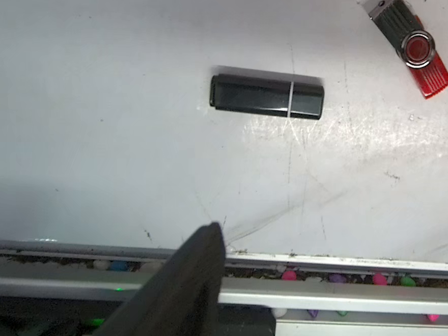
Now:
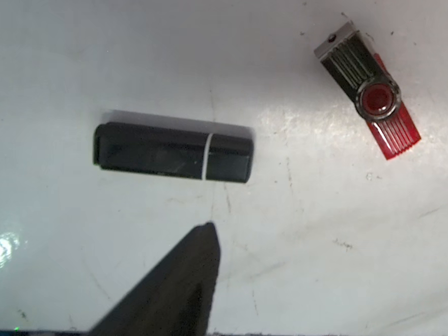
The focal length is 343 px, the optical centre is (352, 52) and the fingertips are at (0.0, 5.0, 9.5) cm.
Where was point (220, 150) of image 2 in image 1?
[301, 93]
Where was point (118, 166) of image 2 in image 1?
[227, 106]
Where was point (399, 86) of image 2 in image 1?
[433, 40]
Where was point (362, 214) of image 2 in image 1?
[407, 149]
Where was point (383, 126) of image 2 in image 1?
[422, 73]
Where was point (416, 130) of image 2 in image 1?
out of view
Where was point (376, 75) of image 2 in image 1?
[416, 31]
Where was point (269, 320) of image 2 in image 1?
[334, 244]
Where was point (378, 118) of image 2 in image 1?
[418, 67]
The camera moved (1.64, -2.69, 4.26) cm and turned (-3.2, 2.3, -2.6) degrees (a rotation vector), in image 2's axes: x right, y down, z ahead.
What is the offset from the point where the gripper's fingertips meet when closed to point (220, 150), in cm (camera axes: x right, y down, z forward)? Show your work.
In image 1: (301, 93)
Lens distortion: small
Corrected for the turn = (301, 93) rotated by (3.2, -2.3, 2.6) degrees = (286, 71)
Disparity in y = 71 − 150 = -79 px
Pixels from centre = 71 − 52 = 19 px
Depth = (focal length × move down − pixels from centre × move ahead) ÷ disparity = (343 × (-2.69) − 19 × 4.26) ÷ (-79) = (-922.67 − 80.94) ÷ (-79) = -1003.61 ÷ (-79) = 12.7 cm
Right of the camera ≈ -4.9 cm
Down from the camera ≈ 3.4 cm
From the fingertips = (right, down, depth) − fingertips = (-4.9, 3.4, 12.7) − (0.0, 5.0, 9.5) = (-4.9, -1.6, 3.2) cm
Between the fingers? no
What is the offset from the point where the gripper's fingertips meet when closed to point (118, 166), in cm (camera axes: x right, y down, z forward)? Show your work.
In image 1: (227, 106)
Lens distortion: small
Corrected for the turn = (227, 106) rotated by (3.2, -2.3, 2.6) degrees = (210, 81)
Disparity in x = 210 − 118 = 92 px
Pixels from centre = 210 − 352 = -142 px
Depth = (focal length × move right − pixels from centre × move ahead) ÷ disparity = (343 × 1.64 − (-142) × 4.26) ÷ 92 = (562.52 − (-604.92)) ÷ 92 = 1167.44 ÷ 92 = 12.7 cm
Right of the camera ≈ -8.7 cm
Down from the camera ≈ 4.0 cm
From the fingertips = (right, down, depth) − fingertips = (-8.7, 4.0, 12.7) − (0.0, 5.0, 9.5) = (-8.7, -1.0, 3.2) cm
Between the fingers? no
